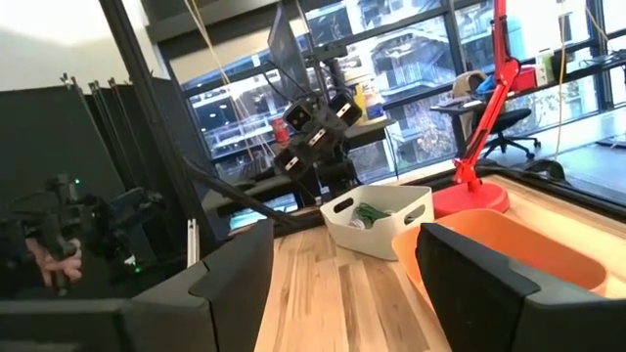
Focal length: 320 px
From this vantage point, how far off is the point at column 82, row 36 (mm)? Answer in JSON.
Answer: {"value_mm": 2449}
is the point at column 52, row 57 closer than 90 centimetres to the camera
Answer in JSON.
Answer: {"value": false}
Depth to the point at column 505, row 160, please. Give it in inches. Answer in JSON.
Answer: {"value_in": 128.1}
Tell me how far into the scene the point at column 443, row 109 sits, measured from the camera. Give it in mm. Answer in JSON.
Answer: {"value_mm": 2711}
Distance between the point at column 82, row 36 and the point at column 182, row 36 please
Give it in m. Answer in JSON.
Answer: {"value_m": 1.137}
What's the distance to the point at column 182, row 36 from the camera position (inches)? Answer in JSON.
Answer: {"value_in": 135.3}
